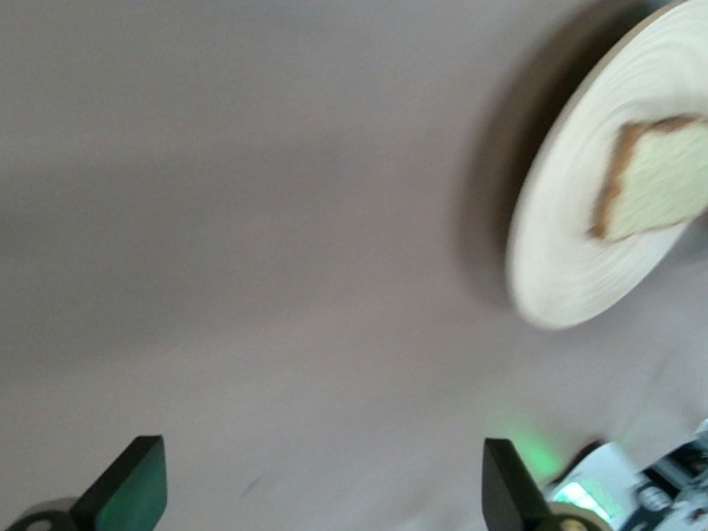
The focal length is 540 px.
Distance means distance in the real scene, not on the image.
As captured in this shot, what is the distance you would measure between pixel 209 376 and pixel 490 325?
0.939ft

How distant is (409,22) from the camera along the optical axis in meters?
0.309

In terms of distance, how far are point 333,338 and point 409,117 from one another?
170 mm

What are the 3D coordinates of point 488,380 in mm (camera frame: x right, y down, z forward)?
(146, 124, 583)

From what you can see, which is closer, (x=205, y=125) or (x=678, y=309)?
(x=205, y=125)

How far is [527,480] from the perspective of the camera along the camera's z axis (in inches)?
4.91

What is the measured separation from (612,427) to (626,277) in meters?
0.477

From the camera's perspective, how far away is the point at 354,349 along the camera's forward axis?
42.7 centimetres

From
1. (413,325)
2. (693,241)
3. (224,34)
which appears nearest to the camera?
(224,34)

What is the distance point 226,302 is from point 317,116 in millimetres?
126

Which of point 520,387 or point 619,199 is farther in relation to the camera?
point 520,387

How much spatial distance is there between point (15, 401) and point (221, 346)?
0.116 metres

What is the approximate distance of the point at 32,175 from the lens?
0.239 m

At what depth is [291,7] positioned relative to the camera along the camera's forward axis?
0.267 m

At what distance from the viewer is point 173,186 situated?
278mm

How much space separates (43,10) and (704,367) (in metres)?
1.268

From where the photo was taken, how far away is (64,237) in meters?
0.260

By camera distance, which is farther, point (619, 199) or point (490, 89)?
point (619, 199)

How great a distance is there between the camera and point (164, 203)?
281 mm

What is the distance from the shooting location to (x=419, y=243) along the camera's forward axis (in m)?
0.409

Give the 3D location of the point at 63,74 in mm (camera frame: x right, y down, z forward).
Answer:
(-123, -81, 227)

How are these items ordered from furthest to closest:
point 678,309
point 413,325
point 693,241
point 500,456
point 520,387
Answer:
1. point 678,309
2. point 693,241
3. point 520,387
4. point 413,325
5. point 500,456

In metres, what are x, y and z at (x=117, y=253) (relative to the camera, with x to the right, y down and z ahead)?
(-0.123, -0.006, 0.279)
